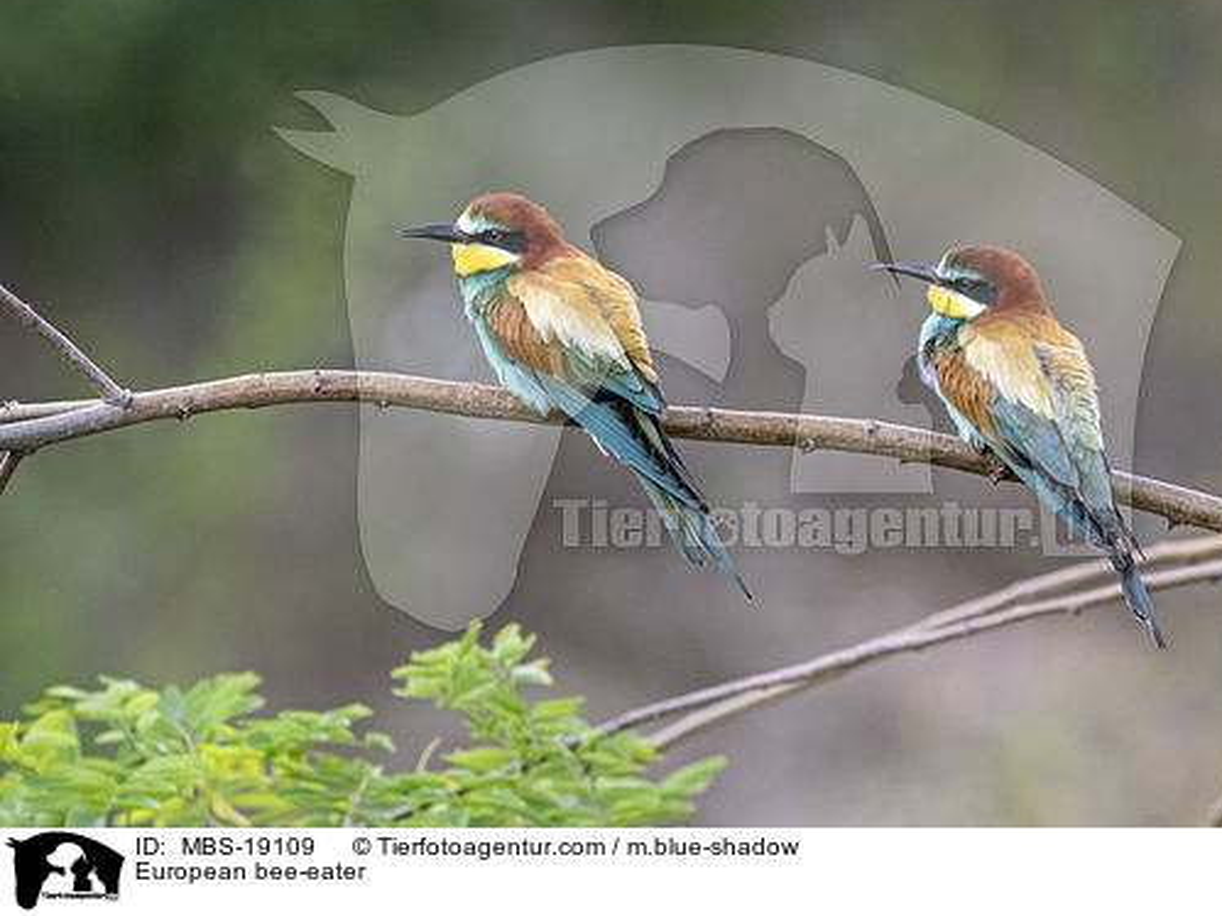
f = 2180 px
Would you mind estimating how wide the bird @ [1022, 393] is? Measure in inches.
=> around 2.9 in
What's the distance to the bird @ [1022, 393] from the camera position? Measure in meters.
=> around 1.111 m
